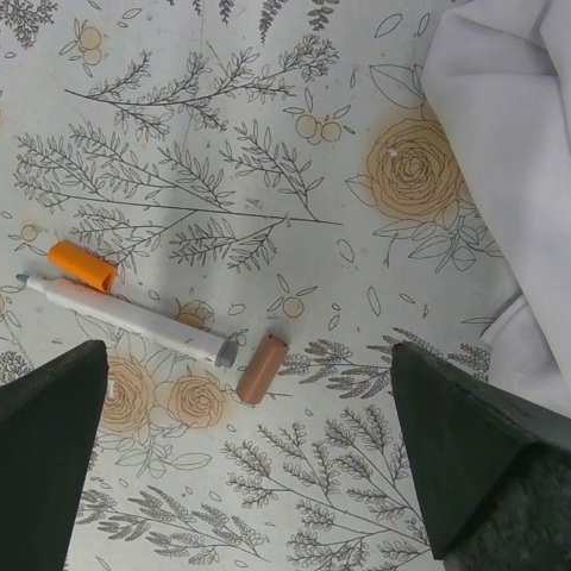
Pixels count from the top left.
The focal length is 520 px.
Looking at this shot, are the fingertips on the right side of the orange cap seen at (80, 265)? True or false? true
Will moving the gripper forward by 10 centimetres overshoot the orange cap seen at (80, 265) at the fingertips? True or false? true
